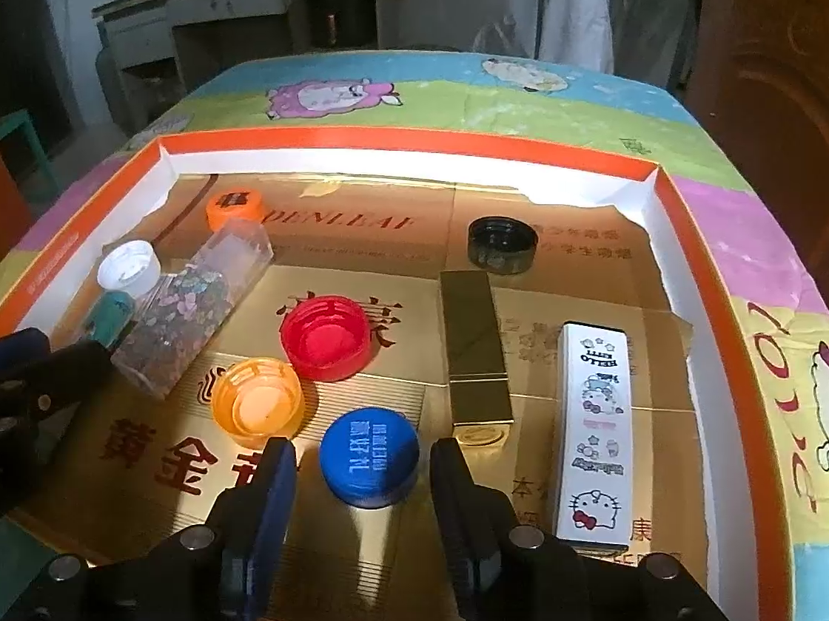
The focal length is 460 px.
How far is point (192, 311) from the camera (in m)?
0.159
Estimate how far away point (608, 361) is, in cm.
13.9
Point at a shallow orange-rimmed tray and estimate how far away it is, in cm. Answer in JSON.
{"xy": [709, 279], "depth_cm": 14.6}
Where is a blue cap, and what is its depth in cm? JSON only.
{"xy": [369, 466], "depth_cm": 12.4}
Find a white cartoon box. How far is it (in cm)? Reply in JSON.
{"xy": [593, 425], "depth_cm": 12.6}
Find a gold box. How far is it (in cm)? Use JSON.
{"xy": [475, 358], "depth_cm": 13.7}
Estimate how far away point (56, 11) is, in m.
1.680
